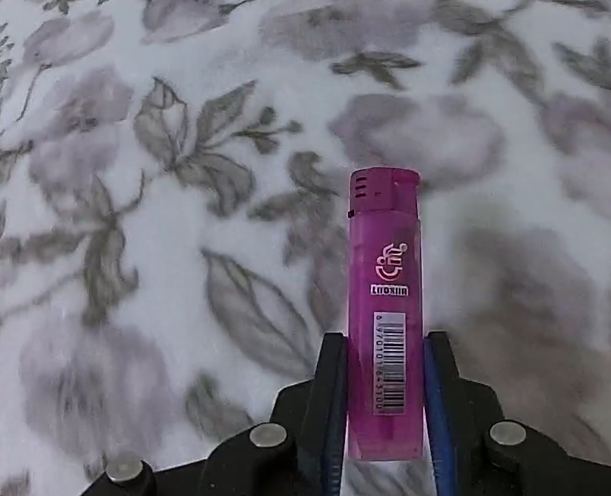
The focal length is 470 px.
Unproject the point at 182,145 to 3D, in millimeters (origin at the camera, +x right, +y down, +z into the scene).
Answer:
(-54, -43, 194)

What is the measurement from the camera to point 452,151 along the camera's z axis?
0.176 metres

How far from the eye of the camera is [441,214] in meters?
0.169

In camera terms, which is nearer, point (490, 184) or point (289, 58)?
point (490, 184)

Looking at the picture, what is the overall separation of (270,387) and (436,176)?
0.330 feet

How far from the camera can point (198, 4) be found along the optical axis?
22.3cm

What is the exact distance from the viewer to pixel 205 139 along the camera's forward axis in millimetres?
193

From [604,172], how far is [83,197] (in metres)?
0.227

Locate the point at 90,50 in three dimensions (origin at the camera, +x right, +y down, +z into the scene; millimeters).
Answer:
(-124, -106, 225)

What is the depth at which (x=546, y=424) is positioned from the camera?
0.462 ft

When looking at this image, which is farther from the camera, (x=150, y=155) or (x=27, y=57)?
(x=27, y=57)

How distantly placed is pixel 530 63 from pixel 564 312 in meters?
0.114

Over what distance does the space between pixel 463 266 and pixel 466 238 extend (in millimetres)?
11

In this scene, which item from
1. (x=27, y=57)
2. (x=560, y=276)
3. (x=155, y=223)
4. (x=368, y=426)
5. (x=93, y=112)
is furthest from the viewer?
(x=27, y=57)

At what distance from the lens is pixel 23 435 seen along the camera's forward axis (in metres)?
0.167

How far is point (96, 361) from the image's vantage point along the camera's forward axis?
17.2 centimetres

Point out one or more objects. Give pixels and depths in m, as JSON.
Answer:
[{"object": "flower-print blanket", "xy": [155, 47], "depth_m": 0.214}]

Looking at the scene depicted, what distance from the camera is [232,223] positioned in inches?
7.09
